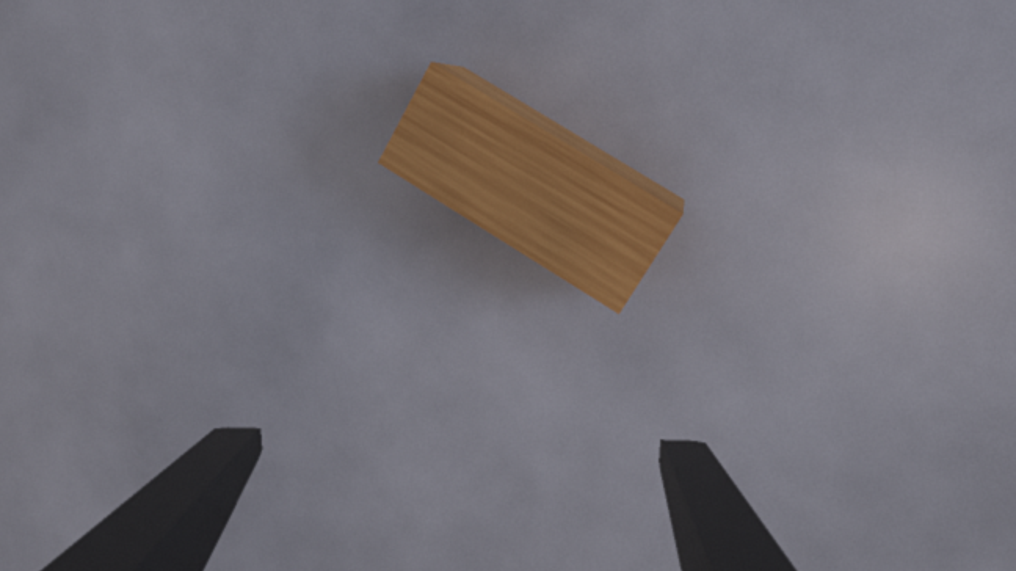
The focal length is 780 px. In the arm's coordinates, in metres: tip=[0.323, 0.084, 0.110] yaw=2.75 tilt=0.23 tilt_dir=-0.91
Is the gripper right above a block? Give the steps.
Block: pixel (532, 182)
Spot straight below the gripper: (582, 263)
Error right in the picture ≈ -0.011 m
Error up in the picture ≈ 0.028 m
Picture right, in the arm's axes = (cos(yaw), sin(yaw)) = (cos(2.75), sin(2.75)) = (-0.924, 0.382)
Picture up, in the arm's axes = (-sin(yaw), cos(yaw)) = (-0.382, -0.924)
Move = error right × picture right + error up × picture up = -0.011 × (-0.924, 0.382) + 0.028 × (-0.382, -0.924) = (-0.001, -0.030) m
Target = tip + move = (0.323, 0.084) + (-0.001, -0.030) = (0.322, 0.054) m
Distance to move = √((-0.001)² + (-0.030)²) = 0.030 m
Lined up (within 0.02 m)? 0.030 ≥ 0.02, so no
